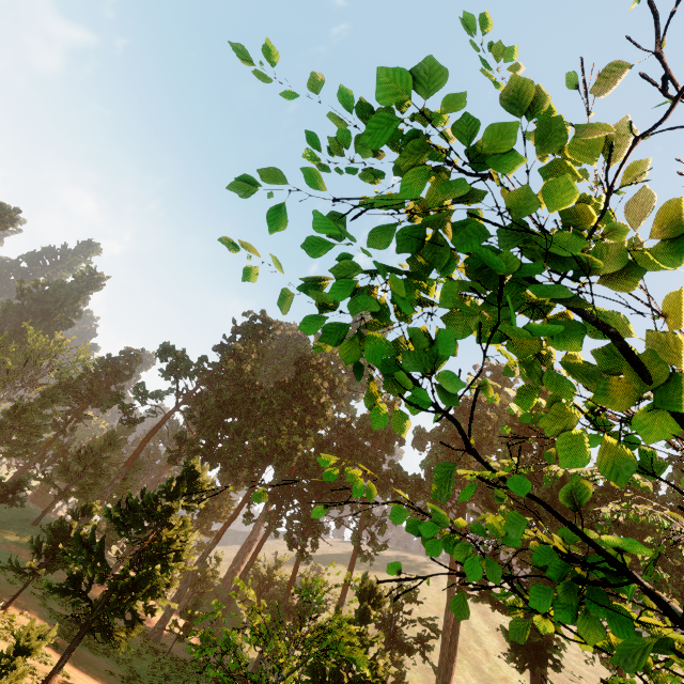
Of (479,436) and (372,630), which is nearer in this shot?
(479,436)

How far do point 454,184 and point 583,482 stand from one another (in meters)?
2.81

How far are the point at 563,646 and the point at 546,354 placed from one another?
35.6 m

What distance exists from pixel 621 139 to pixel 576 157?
287 millimetres

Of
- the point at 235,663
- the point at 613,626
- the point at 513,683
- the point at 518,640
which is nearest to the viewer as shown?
the point at 613,626

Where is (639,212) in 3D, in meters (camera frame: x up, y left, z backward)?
(0.98, -2.24, -2.57)

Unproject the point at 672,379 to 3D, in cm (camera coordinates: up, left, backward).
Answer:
(-27, -235, -243)

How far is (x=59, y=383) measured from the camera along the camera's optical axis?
4816cm

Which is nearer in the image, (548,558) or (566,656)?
(548,558)

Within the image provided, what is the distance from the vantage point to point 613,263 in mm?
2609

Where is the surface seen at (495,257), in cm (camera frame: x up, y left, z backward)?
(59, -107, -238)

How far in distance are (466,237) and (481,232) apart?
109 millimetres

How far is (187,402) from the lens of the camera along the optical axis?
4791 cm

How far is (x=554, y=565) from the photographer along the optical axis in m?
3.03

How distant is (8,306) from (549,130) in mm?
94591

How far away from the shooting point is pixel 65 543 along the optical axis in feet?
69.6

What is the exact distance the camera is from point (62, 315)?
232 feet

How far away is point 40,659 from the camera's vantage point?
1578 centimetres

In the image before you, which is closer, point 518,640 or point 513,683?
point 518,640

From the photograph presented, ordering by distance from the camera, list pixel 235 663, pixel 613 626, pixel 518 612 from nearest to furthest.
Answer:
pixel 613 626, pixel 518 612, pixel 235 663

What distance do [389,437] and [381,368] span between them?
1622 inches

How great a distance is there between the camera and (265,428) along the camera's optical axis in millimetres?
36688

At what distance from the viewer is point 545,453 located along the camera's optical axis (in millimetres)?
5754
